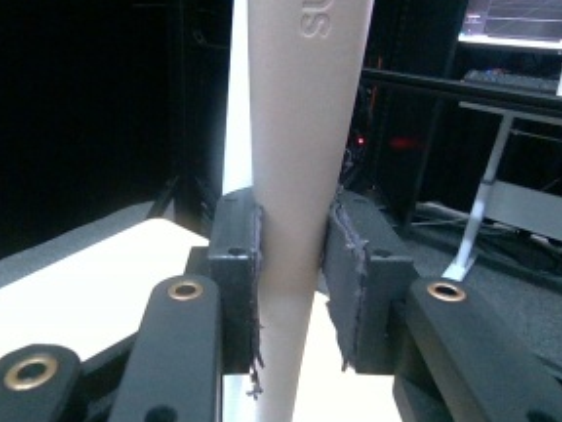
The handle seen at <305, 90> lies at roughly 0.08 m from the camera.
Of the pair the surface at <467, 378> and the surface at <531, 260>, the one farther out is the surface at <531, 260>.
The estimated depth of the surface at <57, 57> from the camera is 1.23 m.
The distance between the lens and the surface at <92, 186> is 1.51 m.
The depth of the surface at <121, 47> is 1.38 m.
